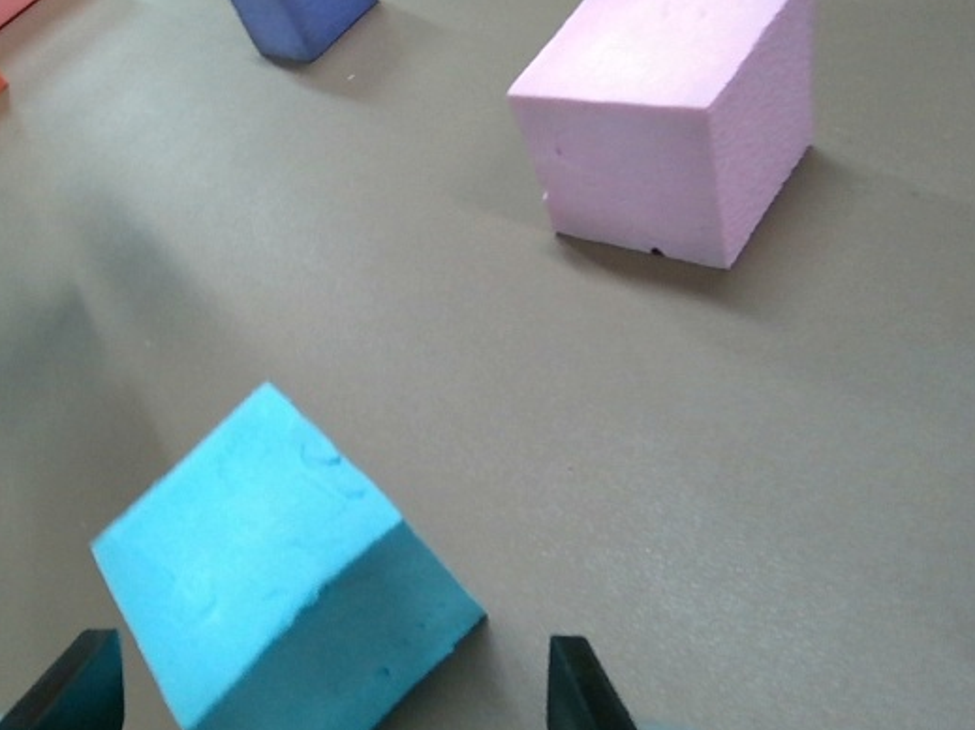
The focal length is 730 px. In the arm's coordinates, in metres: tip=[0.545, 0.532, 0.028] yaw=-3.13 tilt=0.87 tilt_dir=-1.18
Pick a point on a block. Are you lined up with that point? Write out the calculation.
Block: at (282, 599)
Spot straight below the gripper: (341, 650)
Offset right in the image ≈ -0.002 m
Offset up in the image ≈ 0.004 m
Image right, in the arm's axes = (cos(yaw), sin(yaw)) = (cos(-3.13), sin(-3.13)) = (-1.000, -0.012)
Image up, in the arm's axes = (-sin(yaw), cos(yaw)) = (0.012, -1.000)
Move = offset right · image right + offset up · image up = -0.002 · (-1.000, -0.012) + 0.004 · (0.012, -1.000) = (0.002, -0.004) m
Target = tip + move = (0.545, 0.532) + (0.002, -0.004) = (0.547, 0.528) m
Distance to move = √(0.002² + (-0.004)²) = 0.004 m
Lined up (within 0.02 m)? 0.004 < 0.02, so yes
